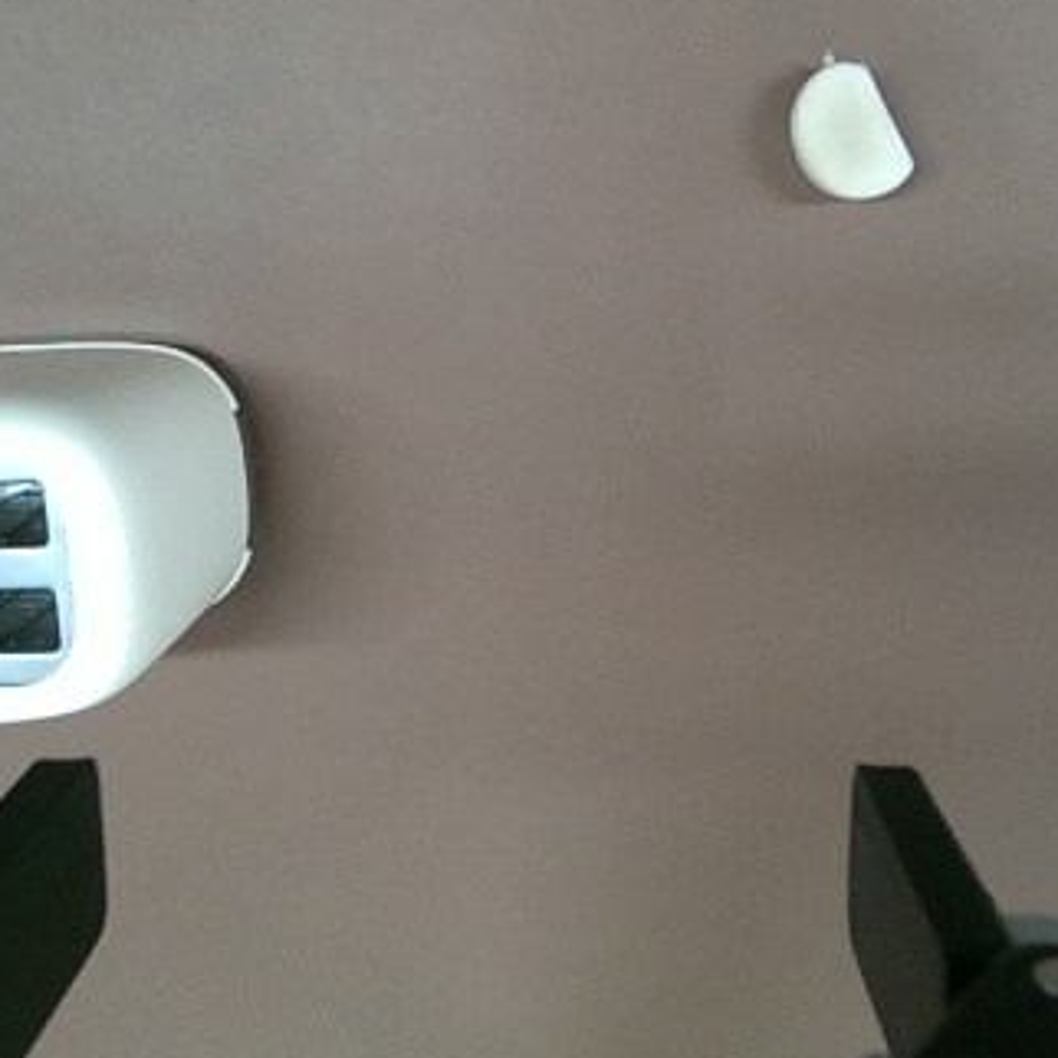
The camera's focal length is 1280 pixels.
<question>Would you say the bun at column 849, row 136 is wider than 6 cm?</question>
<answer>No</answer>
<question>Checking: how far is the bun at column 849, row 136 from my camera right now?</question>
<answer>It's 57.2 cm away.</answer>
